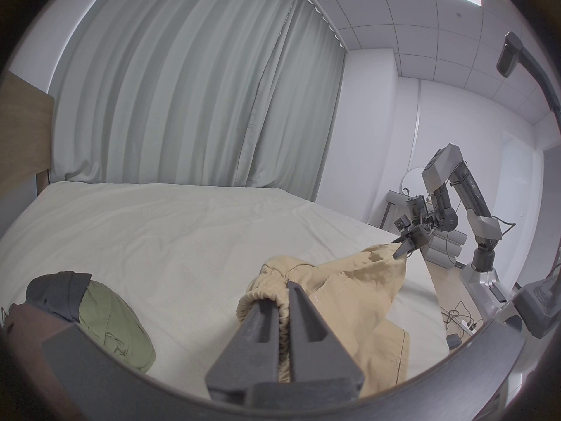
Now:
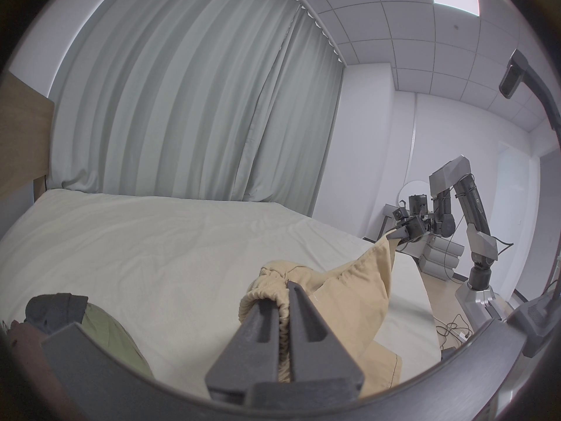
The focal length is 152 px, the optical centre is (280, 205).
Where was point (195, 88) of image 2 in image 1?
[195, 76]
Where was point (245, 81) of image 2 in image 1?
[245, 67]
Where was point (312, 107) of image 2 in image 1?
[314, 93]
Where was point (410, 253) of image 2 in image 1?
hidden
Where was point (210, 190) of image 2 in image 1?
[212, 177]
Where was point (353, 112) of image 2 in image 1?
[355, 98]
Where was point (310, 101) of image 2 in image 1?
[311, 87]
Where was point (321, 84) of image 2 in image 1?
[322, 70]
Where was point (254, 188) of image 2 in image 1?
[257, 174]
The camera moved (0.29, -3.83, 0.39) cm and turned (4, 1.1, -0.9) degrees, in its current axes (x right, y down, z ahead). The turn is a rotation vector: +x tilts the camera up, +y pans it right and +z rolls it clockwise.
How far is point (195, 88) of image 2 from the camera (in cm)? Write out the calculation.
Same point in image 1: (195, 76)
Lens distortion: too large to triangulate
Estimated depth ≈ 78.1 cm
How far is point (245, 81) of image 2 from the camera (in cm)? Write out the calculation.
Same point in image 1: (245, 67)
Lens distortion: too large to triangulate
Estimated depth ≈ 101.3 cm
